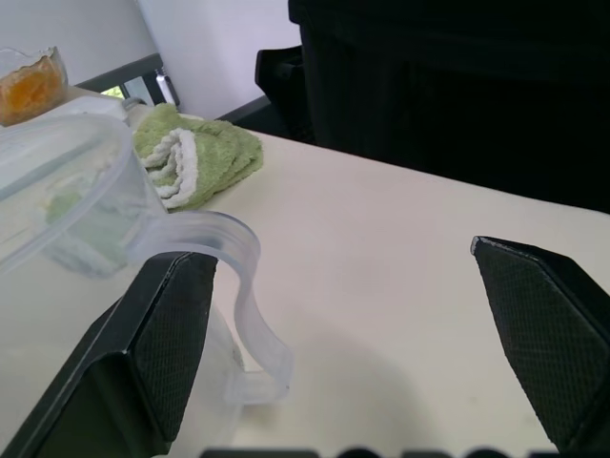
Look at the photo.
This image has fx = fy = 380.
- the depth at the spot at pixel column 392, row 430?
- Around 13.6 cm.
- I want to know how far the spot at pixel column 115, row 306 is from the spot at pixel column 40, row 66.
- Around 51.3 cm.
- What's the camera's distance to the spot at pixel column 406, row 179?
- Around 26.0 cm.
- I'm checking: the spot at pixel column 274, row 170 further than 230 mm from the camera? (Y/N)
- Y.
